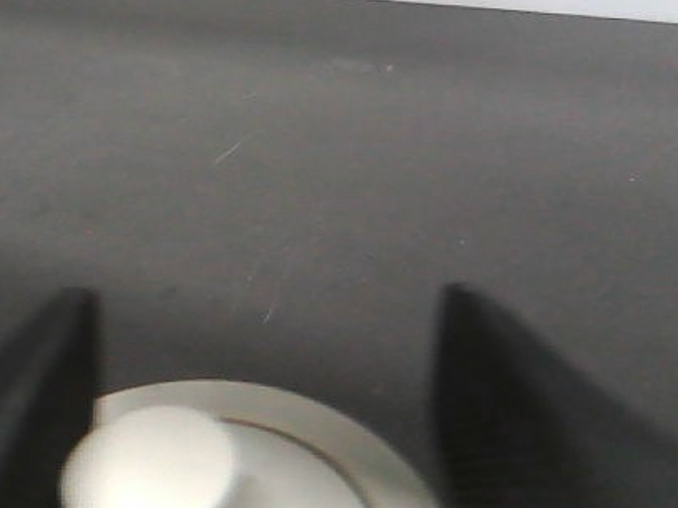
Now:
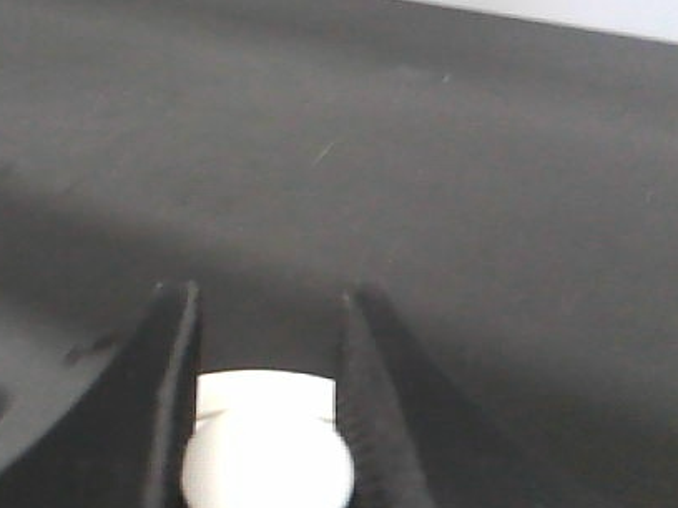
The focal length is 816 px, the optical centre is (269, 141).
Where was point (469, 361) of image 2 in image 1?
[379, 399]
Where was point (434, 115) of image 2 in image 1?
[371, 107]
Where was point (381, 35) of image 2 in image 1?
[320, 32]
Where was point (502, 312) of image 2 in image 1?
[432, 331]
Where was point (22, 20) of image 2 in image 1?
out of view
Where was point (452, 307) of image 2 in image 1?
[364, 328]
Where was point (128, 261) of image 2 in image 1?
out of view
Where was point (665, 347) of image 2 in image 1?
[660, 368]
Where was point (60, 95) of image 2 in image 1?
out of view
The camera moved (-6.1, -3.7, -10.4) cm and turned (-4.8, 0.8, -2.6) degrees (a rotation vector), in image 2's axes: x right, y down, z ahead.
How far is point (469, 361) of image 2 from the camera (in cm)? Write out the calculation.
In image 1: (379, 399)
Lens distortion: small
With the camera's turn undone = (379, 399) rotated by (4.8, -0.8, 2.6) degrees = (355, 330)
Disparity in x = 355 - 469 = -114 px
Pixels from centre = 355 - 269 = 86 px
Depth = (focal length × move right - pixels from centre × move ahead) / disparity = (816 × (-6.1) - 86 × (-10.4)) / (-114) = (-4977.6 - (-894.4)) / (-114) = -4083.2 / (-114) = 35.8 cm
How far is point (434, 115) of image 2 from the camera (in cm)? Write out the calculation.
In image 1: (371, 107)
Lens distortion: small
With the camera's turn undone = (371, 107) rotated by (4.8, -0.8, 2.6) degrees = (363, 43)
Disparity in y = 43 - 115 = -72 px
Pixels from centre = 43 - 141 = -98 px
Depth = (focal length × move down - pixels from centre × move ahead) / disparity = (816 × (-3.7) - (-98) × (-10.4)) / (-72) = (-3019.2 - 1019.2) / (-72) = -4038.4 / (-72) = 56.1 cm
